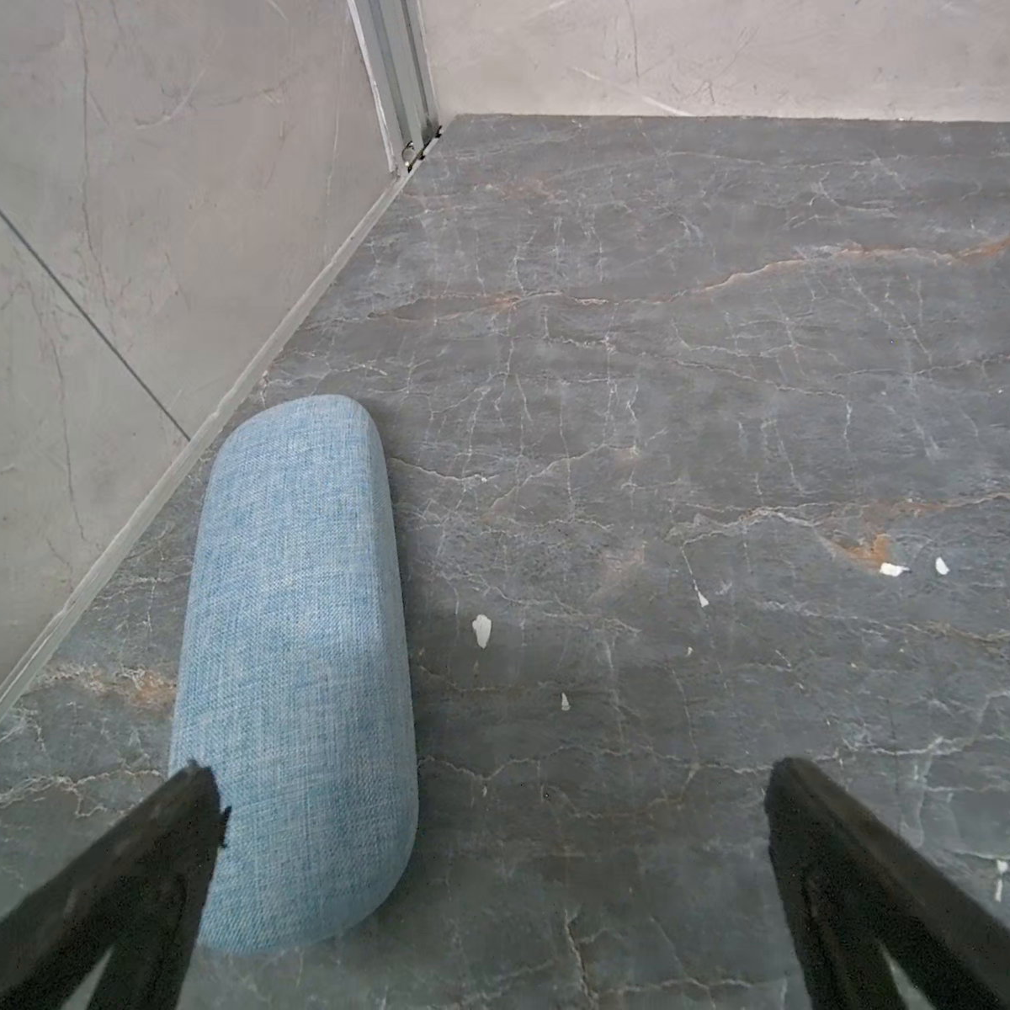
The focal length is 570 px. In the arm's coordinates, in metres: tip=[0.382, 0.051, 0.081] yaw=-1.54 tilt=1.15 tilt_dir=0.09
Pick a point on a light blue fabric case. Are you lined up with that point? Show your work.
Light blue fabric case: pixel (297, 666)
Where the gripper would land if lowered vertically: (527, 861)
Gap right in the image: about -0.057 m
Gap up in the image: about 0.039 m
Image right, in the arm's axes = (cos(yaw), sin(yaw)) = (cos(-1.54), sin(-1.54)) = (0.031, -1.000)
Image up, in the arm's axes = (-sin(yaw), cos(yaw)) = (1.000, 0.031)
Move = gap right * image right + gap up * image up = -0.057 * (0.031, -1.000) + 0.039 * (1.000, 0.031) = (0.037, 0.058) m
Target = tip + move = (0.382, 0.051) + (0.037, 0.058) = (0.419, 0.109) m
Distance to move = sqrt(0.037^2 + 0.058^2) = 0.069 m
Lined up (within 0.02 m)? 0.069 >= 0.02, so no
